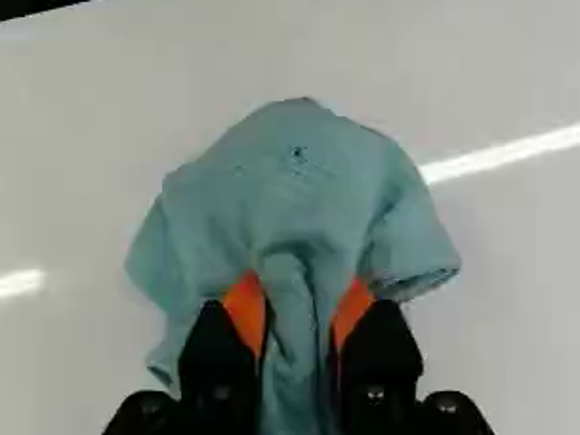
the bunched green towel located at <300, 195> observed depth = 14 cm
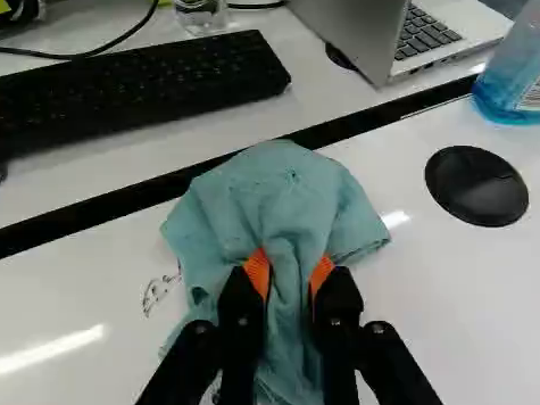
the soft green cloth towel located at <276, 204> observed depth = 14 cm
